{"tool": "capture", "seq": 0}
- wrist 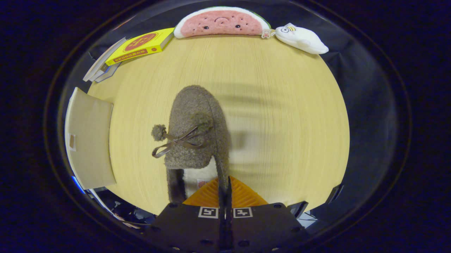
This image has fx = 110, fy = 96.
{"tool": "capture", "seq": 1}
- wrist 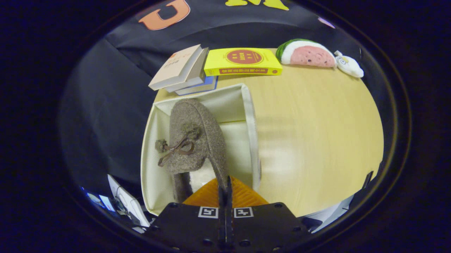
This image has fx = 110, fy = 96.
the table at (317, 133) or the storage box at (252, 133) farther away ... The table.
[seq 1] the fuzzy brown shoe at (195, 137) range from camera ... 139 millimetres.
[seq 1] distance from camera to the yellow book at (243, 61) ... 329 millimetres.
